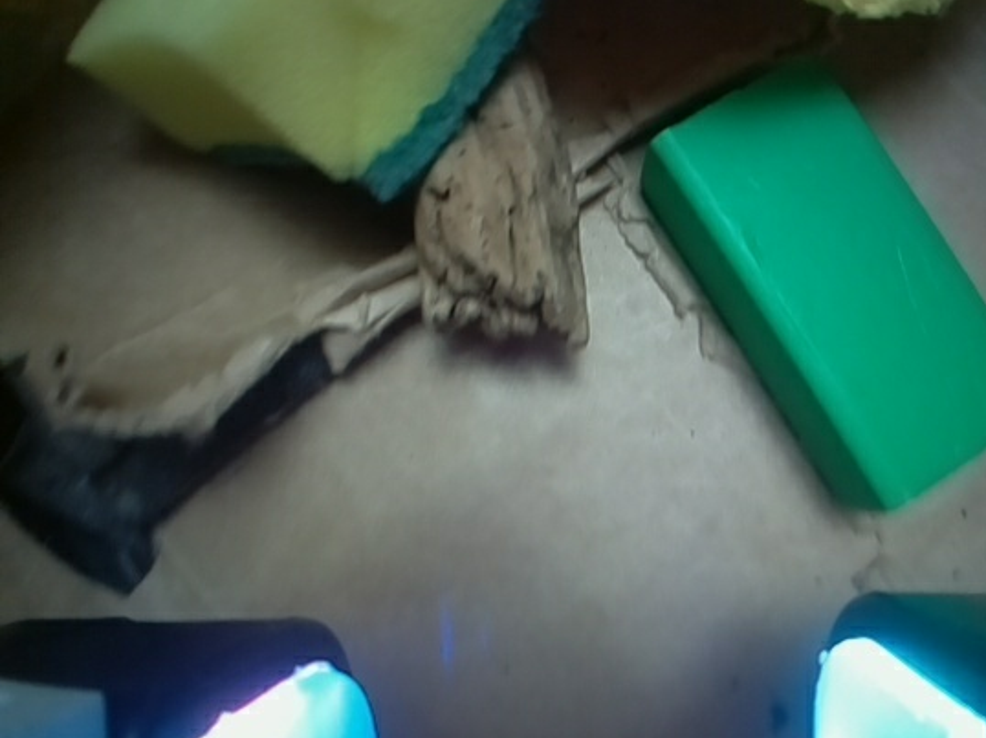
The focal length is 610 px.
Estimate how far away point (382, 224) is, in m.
0.091
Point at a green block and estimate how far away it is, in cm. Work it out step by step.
Pixel: (820, 260)
Opposite edges: (718, 101), (954, 469)
Span in the image = √((954 - 718)² + (469 - 101)²) = 437 px
Actual span ≈ 6.0 cm
Depth = focal length · actual span / span in the image = 610 · 6.0 / 437 = 8.4 cm
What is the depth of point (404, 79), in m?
0.064
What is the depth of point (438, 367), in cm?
9.5
